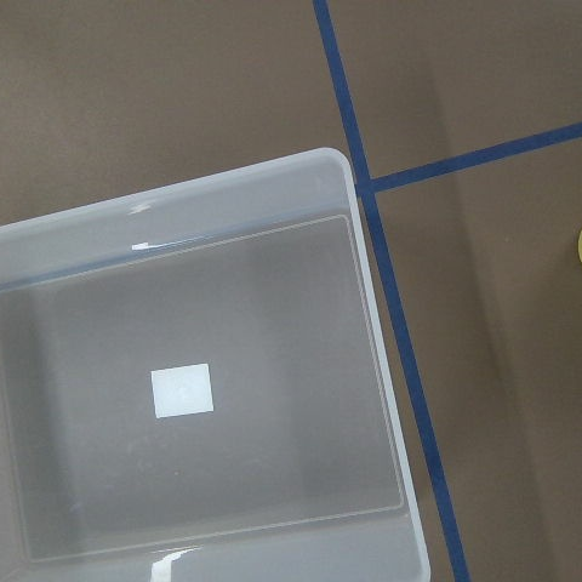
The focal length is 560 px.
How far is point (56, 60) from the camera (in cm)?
44.2
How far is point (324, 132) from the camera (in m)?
0.410
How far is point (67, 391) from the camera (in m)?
0.426
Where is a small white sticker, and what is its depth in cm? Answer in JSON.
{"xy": [181, 392], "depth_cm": 41.3}
